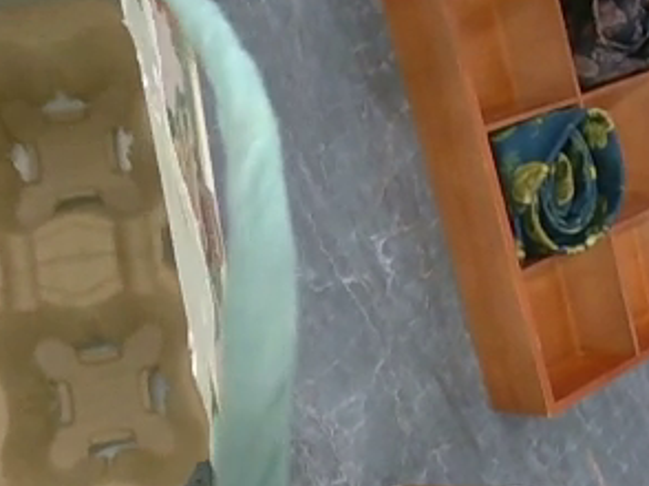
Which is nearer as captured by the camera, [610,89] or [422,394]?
[422,394]

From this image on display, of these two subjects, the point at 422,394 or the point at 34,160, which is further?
the point at 422,394

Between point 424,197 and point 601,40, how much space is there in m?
0.135

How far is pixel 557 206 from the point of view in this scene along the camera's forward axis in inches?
21.13

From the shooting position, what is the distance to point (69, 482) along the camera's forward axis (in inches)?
12.44

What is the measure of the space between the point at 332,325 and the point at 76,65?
8.57 inches

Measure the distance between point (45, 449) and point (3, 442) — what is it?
16 millimetres

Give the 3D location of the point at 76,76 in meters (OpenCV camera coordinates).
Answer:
(-0.098, -0.065, 0.342)

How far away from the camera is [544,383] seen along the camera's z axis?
51.9cm

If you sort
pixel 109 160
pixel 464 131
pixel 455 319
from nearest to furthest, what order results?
pixel 109 160
pixel 464 131
pixel 455 319

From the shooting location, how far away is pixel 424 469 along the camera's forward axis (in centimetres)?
52.6

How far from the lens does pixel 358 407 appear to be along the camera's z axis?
19.71 inches

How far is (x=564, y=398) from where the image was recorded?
0.532 metres

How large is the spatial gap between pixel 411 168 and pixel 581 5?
135 millimetres

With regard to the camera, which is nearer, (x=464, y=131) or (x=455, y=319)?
(x=464, y=131)

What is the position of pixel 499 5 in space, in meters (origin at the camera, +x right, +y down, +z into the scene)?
(0.108, -0.146, 0.575)

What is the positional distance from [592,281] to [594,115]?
11.1cm

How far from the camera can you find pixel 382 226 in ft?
1.707

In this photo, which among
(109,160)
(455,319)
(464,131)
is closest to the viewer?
(109,160)

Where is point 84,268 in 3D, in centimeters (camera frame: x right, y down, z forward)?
(-9.4, 1.0, 33.4)

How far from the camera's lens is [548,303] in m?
0.589

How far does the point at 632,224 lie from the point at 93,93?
1.240 ft

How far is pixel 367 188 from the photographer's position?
0.516m
